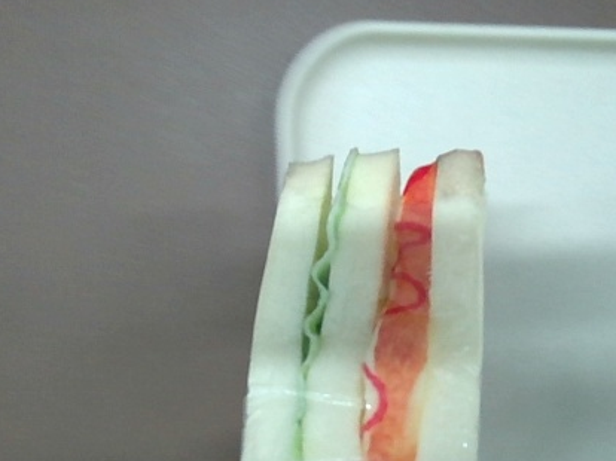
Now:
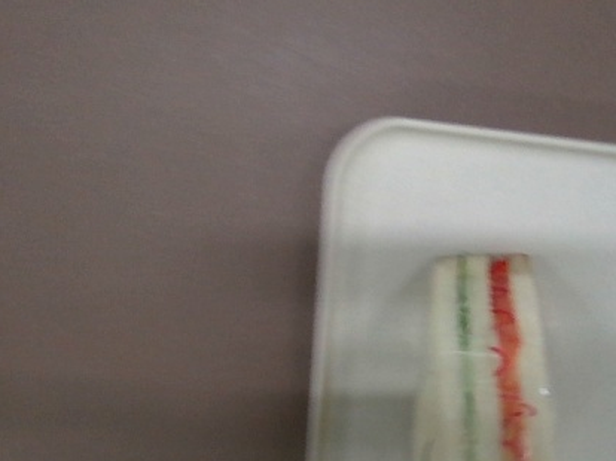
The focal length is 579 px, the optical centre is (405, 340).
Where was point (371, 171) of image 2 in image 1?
[336, 101]
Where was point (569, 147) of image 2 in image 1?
[600, 43]
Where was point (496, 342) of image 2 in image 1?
moved
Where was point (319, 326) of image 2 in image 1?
hidden
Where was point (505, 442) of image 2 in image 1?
moved
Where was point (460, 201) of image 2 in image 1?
[458, 130]
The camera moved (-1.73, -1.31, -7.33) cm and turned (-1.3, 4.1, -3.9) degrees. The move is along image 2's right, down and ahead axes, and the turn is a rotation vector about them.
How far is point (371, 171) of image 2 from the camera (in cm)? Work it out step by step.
Same point in image 1: (336, 101)
Lens distortion: small
Without the rotation = (336, 101) rotated by (1.3, -4.1, 3.9) degrees = (310, 77)
Shift in y = 77 - 171 = -94 px
Pixels from centre = 77 - 340 = -263 px
Depth = (focal length * move down - pixels from centre * move ahead) / shift = (579 * (-1.31) - (-263) * (-7.33)) / (-94) = (-758.49 - 1927.79) / (-94) = -2686.28 / (-94) = 28.6 cm
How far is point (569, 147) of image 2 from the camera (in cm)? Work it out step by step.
Same point in image 1: (600, 43)
Lens distortion: small
Without the rotation = (600, 43) rotated by (1.3, -4.1, 3.9) degrees = (577, 46)
Shift in y = 46 - 147 = -101 px
Pixels from centre = 46 - 340 = -294 px
Depth = (focal length * move down - pixels from centre * move ahead) / shift = (579 * (-1.31) - (-294) * (-7.33)) / (-101) = (-758.49 - 2155.02) / (-101) = -2913.51 / (-101) = 28.8 cm
